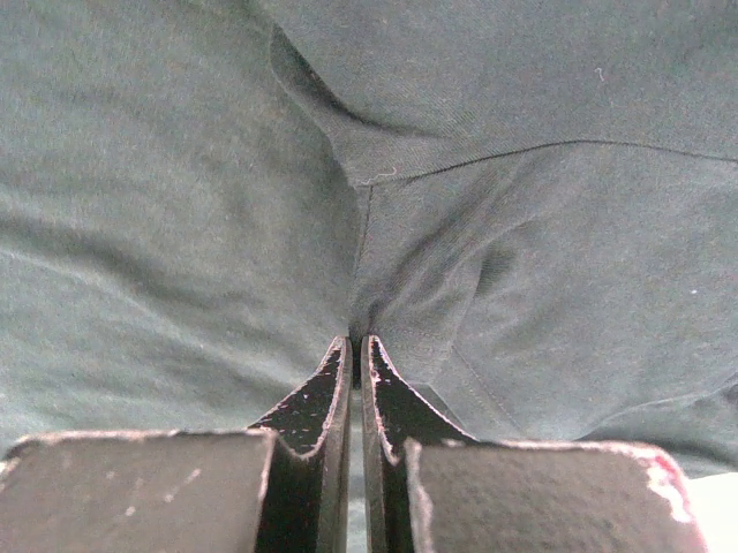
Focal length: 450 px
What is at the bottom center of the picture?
It is a pair of dark gripper fingers with worn, pale edges.
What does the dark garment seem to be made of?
It seems to be made of soft woven or knitted fabric.
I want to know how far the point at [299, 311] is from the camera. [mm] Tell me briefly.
Close to 176 mm.
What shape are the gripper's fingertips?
They taper to narrow points.
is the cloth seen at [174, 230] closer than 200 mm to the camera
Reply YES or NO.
YES
